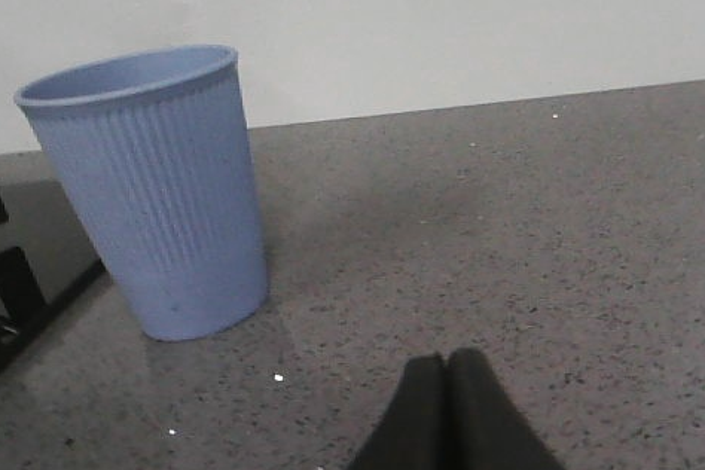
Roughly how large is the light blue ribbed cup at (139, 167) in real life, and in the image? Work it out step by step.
Physical span ≈ 12.4 cm
Edges: (123, 57), (166, 339)
Apparent span = sqrt((166 - 123)^2 + (339 - 57)^2) = 285 px
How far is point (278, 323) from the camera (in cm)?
30.9
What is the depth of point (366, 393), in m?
0.257
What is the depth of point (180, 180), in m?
0.273
